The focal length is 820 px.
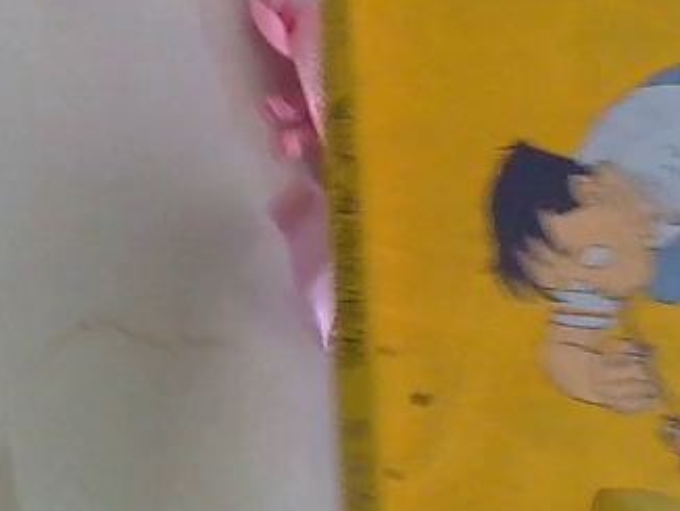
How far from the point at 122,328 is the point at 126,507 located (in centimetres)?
6.1

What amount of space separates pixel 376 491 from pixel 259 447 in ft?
0.592

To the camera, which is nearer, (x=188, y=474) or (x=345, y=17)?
(x=345, y=17)

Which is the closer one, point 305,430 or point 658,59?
point 658,59

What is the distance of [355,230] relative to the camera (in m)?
0.169

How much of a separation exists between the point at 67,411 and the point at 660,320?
0.182 m

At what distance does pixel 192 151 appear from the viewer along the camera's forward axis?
0.323 metres

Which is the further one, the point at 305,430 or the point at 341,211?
the point at 305,430

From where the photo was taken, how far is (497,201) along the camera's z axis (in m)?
0.177

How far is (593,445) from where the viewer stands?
16.4cm

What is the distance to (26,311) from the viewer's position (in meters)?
0.257

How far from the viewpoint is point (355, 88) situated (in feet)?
0.585

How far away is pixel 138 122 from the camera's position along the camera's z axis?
30.5 centimetres

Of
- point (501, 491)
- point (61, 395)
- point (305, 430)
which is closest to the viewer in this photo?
point (501, 491)

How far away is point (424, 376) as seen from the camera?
0.162 meters

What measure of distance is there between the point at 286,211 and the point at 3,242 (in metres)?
0.133

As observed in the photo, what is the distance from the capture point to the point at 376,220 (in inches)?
6.69

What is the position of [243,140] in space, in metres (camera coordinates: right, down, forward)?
(-0.042, -0.049, 0.346)

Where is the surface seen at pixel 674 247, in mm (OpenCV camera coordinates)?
(70, -2, 180)

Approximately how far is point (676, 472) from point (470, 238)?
59 millimetres

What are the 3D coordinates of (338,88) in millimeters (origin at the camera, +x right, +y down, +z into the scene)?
(0, -37, 180)

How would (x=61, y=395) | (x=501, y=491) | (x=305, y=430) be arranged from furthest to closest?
1. (x=305, y=430)
2. (x=61, y=395)
3. (x=501, y=491)

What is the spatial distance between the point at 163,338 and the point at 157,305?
12 millimetres
